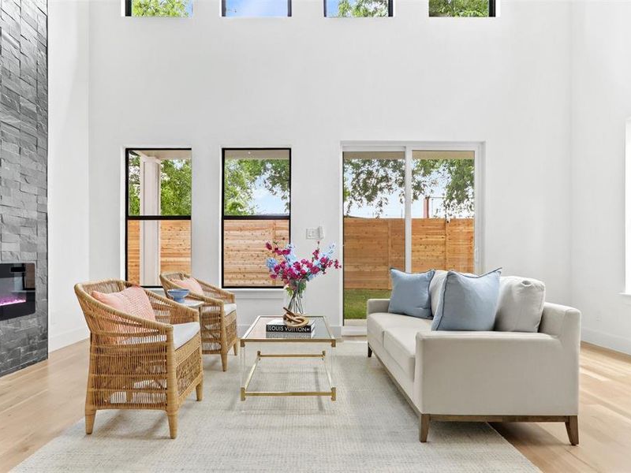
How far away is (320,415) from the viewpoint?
2729 millimetres

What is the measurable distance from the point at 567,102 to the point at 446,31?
65.4 inches

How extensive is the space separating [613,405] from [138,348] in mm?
2965

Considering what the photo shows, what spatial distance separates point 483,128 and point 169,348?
4.53m

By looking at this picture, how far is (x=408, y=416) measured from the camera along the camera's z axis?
8.93ft

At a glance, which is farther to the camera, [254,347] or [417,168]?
[417,168]

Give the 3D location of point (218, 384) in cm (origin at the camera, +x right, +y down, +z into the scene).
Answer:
(-71, 109, 335)

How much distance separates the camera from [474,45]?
548 cm

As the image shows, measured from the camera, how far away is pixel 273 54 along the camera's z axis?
5.42 metres

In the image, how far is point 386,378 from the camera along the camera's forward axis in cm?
352

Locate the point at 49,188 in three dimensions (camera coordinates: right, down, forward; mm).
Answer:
(-2621, -477, 4414)

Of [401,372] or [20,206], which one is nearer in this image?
[401,372]

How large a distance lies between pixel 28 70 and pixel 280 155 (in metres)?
2.67

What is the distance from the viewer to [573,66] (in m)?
5.45

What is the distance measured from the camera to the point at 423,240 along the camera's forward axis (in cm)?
555

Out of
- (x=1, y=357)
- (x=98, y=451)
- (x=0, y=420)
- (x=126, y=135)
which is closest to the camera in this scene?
(x=98, y=451)

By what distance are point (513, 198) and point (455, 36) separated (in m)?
2.04

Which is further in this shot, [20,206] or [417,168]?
[417,168]

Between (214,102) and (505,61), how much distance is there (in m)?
3.49

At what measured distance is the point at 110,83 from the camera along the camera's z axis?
5361 millimetres

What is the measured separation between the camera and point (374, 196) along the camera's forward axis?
5591mm

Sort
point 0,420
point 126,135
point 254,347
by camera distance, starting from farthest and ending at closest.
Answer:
1. point 126,135
2. point 254,347
3. point 0,420

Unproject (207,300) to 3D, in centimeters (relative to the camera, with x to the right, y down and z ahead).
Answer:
(-94, 56, 391)
